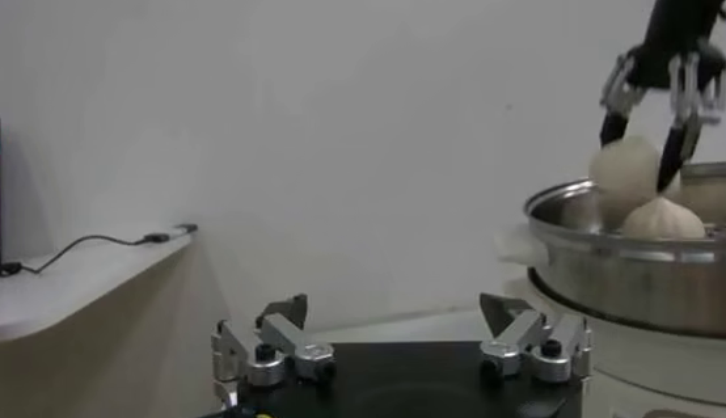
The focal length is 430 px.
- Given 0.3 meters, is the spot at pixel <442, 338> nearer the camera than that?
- No
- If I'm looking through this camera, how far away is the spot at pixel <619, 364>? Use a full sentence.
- From the lens, the spot at pixel <619, 364> is about 0.347 meters away.
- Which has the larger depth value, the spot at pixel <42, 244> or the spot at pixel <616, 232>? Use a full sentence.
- When the spot at pixel <42, 244> and the spot at pixel <616, 232> are compared by camera distance, the farther is the spot at pixel <42, 244>.
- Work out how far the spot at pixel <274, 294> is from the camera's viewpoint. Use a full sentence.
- The depth of the spot at pixel <274, 294> is 0.757 meters.
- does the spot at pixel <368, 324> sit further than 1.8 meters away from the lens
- No
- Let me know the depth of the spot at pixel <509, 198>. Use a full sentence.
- The camera sees the spot at pixel <509, 198> at a depth of 0.697 meters.
